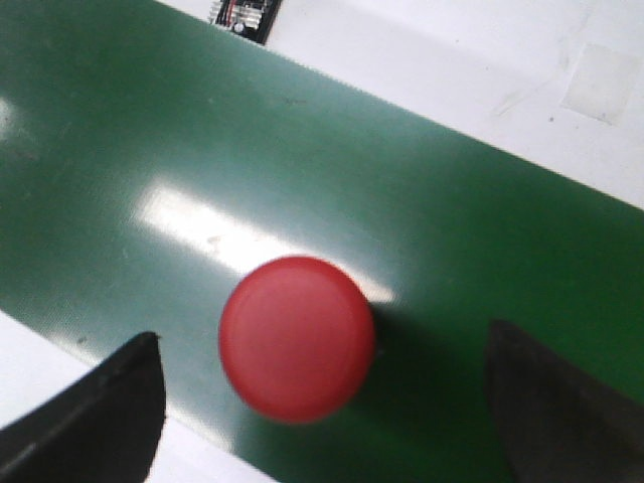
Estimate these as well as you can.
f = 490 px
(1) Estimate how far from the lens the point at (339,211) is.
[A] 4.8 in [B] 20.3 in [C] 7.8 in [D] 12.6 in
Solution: C
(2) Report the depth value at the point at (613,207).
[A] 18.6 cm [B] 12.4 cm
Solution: A
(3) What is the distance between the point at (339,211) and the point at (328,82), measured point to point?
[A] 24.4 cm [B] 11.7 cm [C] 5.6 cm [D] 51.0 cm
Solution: C
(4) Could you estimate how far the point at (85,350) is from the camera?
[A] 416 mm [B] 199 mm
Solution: B
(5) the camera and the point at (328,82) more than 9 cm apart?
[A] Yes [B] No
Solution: A
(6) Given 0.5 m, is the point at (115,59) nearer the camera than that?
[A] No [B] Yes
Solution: B
